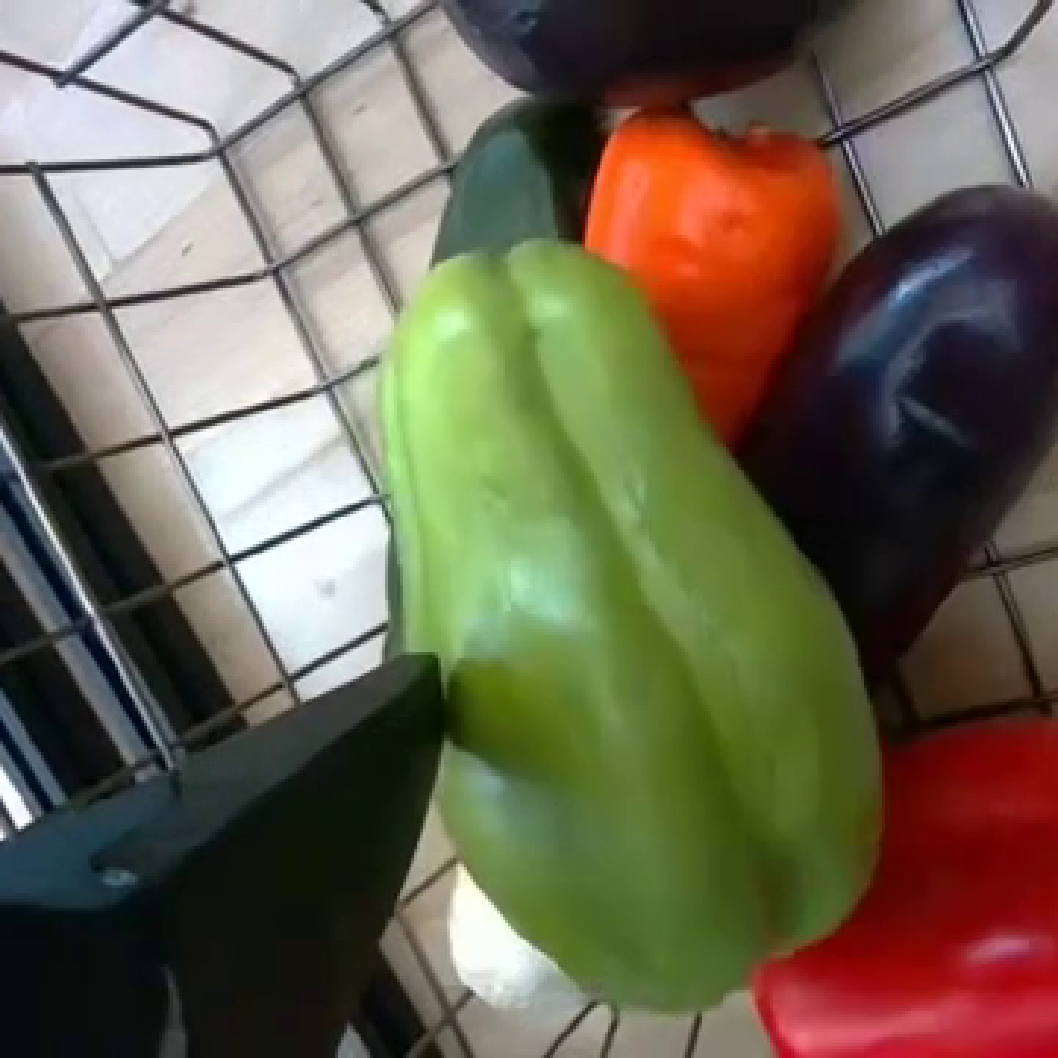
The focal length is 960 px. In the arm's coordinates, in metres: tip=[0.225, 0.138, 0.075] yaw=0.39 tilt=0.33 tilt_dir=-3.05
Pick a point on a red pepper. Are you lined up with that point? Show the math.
Red pepper: pixel (1006, 894)
Where the gripper would land: (748, 704)
Gap right in the picture ≈ 0.032 m
Gap up in the picture ≈ -0.044 m
Picture right, in the arm's axes = (cos(yaw), sin(yaw)) = (cos(0.39), sin(0.39)) = (0.925, 0.380)
Picture up, in the arm's axes = (-sin(yaw), cos(yaw)) = (-0.380, 0.925)
Move = gap right · picture right + gap up · picture up = 0.032 · (0.925, 0.380) + (-0.044) · (-0.380, 0.925) = (0.046, -0.029) m
New position = tip + move = (0.225, 0.138) + (0.046, -0.029) = (0.271, 0.109) m
Distance to move = √(0.046² + (-0.029)²) = 0.054 m
Lined up (within 0.02 m)? 0.054 ≥ 0.02, so no
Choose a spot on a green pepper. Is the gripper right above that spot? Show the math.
Green pepper: pixel (627, 630)
Where the gripper would land: (748, 704)
Gap right in the picture ≈ -0.014 m
Gap up in the picture ≈ 0.009 m
Picture right, in the arm's axes = (cos(yaw), sin(yaw)) = (cos(0.39), sin(0.39)) = (0.925, 0.380)
Picture up, in the arm's axes = (-sin(yaw), cos(yaw)) = (-0.380, 0.925)
Move = gap right · picture right + gap up · picture up = -0.014 · (0.925, 0.380) + 0.009 · (-0.380, 0.925) = (-0.016, 0.003) m
New position = tip + move = (0.225, 0.138) + (-0.016, 0.003) = (0.209, 0.141) m
Distance to move = √((-0.016)² + 0.003²) = 0.016 m
Lined up (within 0.02 m)? 0.016 < 0.02, so yes
